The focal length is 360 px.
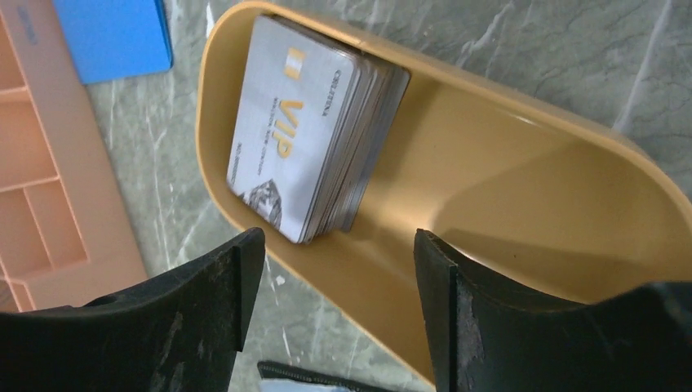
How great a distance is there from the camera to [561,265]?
130 millimetres

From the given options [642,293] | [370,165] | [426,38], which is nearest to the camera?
[642,293]

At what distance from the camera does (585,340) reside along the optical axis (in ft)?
0.148

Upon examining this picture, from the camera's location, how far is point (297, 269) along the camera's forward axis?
157 mm

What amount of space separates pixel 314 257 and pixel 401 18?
4.38 inches

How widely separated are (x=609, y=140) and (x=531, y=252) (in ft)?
0.216

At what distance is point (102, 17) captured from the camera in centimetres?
27.2

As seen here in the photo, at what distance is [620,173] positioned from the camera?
0.372 ft

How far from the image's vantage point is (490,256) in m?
0.145

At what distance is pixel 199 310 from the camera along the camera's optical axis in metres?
0.087

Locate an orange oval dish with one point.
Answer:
(505, 164)

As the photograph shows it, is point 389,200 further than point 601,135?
Yes

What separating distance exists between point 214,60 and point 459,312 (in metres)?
0.143

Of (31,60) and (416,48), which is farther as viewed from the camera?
(31,60)

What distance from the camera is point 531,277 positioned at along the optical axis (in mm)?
138

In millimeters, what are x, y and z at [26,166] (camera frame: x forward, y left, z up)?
(337, 313, 27)

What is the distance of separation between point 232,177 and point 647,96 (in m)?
0.170

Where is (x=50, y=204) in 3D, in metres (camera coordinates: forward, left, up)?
(0.321, 0.277, -0.009)
